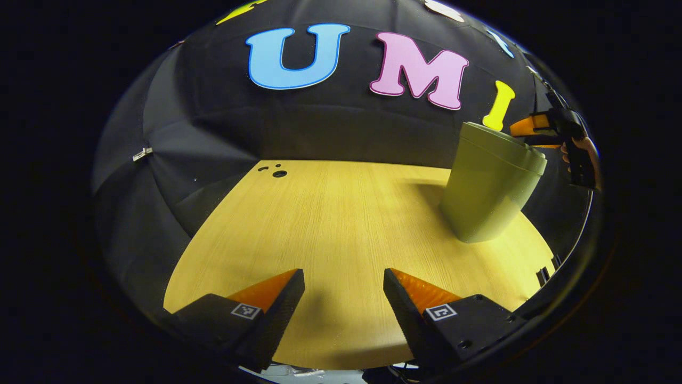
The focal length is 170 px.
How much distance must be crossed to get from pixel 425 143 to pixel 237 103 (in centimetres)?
73.0

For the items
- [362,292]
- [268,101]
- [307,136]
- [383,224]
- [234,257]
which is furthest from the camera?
[307,136]

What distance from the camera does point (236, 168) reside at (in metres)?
0.61

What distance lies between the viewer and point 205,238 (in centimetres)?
30.1

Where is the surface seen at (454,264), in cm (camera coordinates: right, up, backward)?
(24.6, -16.6, -28.6)

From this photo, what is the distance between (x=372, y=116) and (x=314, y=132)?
0.697 feet

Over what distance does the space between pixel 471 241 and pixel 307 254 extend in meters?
0.40

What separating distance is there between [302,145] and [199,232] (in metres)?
0.48

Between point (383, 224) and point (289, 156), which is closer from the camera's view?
point (383, 224)

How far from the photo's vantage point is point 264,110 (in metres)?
0.47

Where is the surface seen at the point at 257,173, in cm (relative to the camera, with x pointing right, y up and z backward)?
(-31.9, 10.1, -58.4)

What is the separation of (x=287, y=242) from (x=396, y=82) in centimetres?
60.2

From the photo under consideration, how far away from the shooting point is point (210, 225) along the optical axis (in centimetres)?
33.9

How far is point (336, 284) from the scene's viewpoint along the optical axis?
0.857ft

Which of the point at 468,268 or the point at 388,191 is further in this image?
the point at 388,191

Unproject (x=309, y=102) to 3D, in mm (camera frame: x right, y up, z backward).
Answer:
(-105, 351, -469)

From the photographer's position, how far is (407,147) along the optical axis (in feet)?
1.99

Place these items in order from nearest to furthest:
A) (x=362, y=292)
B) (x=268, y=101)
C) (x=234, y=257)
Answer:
(x=362, y=292) → (x=234, y=257) → (x=268, y=101)

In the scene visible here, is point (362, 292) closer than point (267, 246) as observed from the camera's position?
Yes

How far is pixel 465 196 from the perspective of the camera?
1.079 feet

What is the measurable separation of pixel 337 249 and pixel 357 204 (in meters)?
0.17

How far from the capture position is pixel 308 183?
535 millimetres

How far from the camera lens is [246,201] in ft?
1.43
